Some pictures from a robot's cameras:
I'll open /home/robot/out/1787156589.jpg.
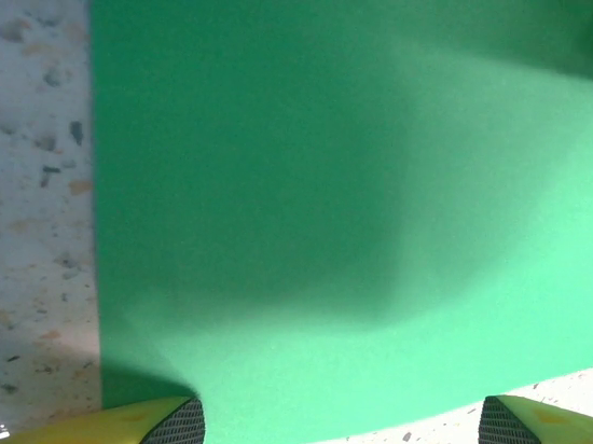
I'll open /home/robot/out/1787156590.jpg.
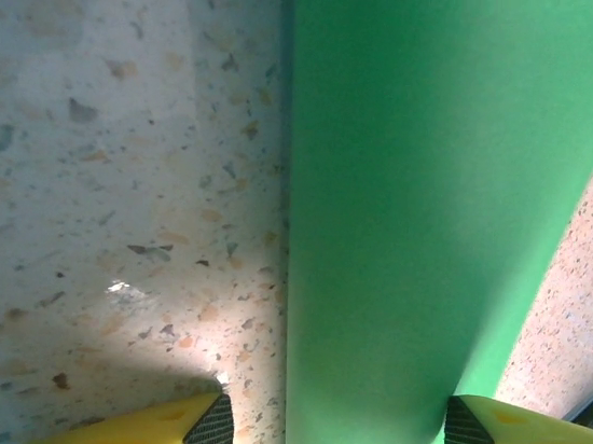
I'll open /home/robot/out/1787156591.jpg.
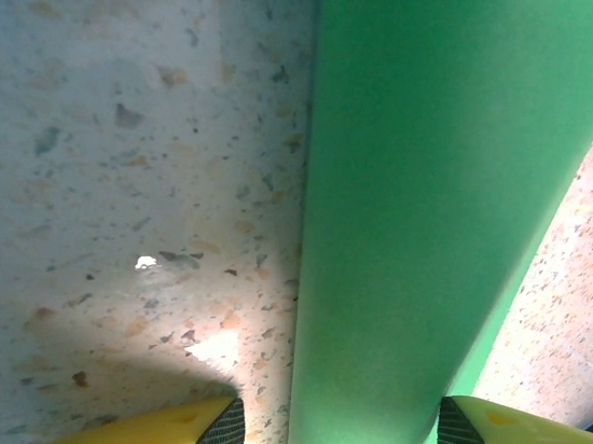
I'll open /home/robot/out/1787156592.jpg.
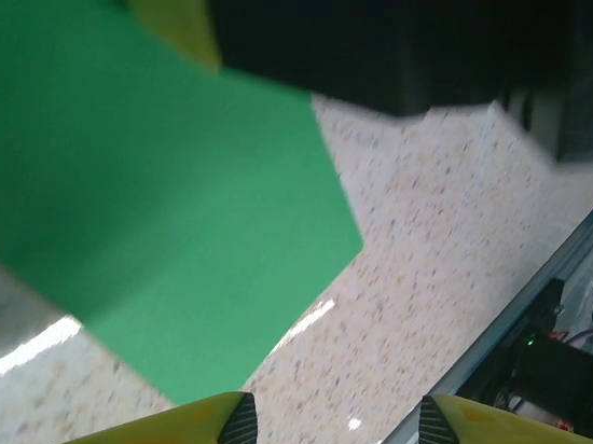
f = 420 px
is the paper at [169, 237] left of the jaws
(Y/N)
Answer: Y.
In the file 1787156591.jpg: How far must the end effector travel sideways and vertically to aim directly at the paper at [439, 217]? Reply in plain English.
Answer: Move 16 mm to the right and 48 mm up to align with the paper at [439, 217].
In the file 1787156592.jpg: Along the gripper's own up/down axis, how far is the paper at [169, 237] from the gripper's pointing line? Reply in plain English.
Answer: The paper at [169, 237] is 25 mm up.
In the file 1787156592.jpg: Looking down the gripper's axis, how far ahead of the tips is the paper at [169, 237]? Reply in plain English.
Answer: About 39 mm along the axis.
